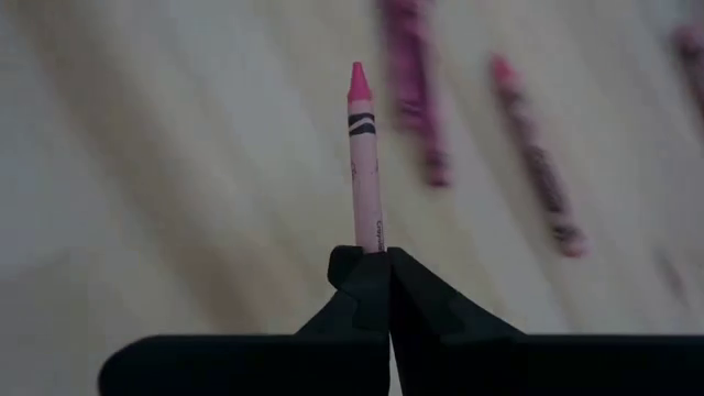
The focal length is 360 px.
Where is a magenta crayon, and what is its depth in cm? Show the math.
Position in the image: (568, 234)
Edges: (495, 55), (576, 256)
Size in the image = sqrt((576 - 495)^2 + (256 - 55)^2) = 217 px
Real size: about 9.1 cm
Depth = focal length * real size / size in the image = 360 * 9.1 / 217 = 15.1 cm
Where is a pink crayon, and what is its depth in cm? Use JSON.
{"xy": [360, 109], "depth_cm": 11.0}
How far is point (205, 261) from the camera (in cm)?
14.3
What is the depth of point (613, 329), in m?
0.151
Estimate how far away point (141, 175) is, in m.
0.143
